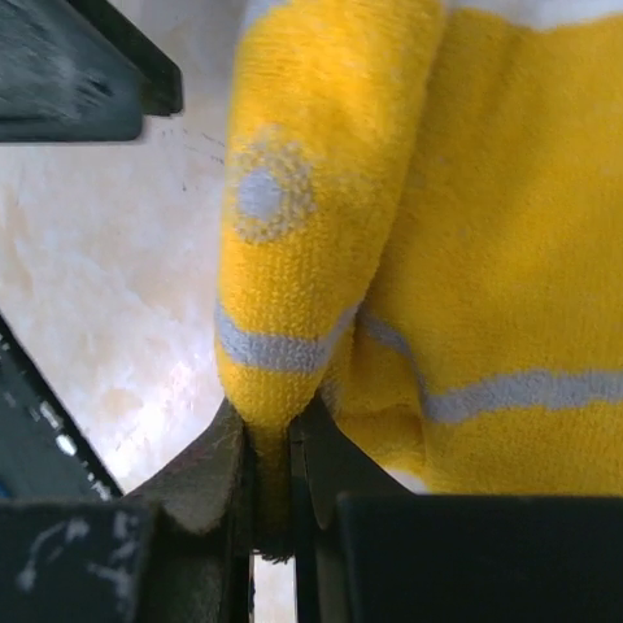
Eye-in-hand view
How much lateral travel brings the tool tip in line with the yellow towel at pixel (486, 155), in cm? right 4.9
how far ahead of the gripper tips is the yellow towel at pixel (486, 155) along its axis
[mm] 34
